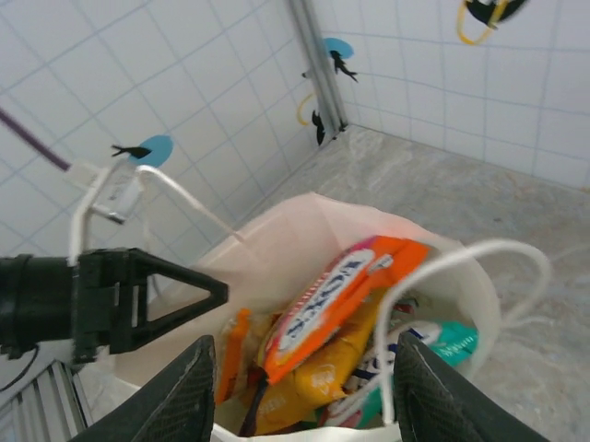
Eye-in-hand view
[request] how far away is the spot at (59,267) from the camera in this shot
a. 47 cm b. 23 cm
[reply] b
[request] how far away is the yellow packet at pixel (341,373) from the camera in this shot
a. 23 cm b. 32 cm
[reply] a
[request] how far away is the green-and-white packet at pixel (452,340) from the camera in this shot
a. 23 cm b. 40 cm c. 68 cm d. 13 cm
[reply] a
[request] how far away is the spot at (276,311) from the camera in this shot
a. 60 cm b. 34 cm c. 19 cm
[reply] b
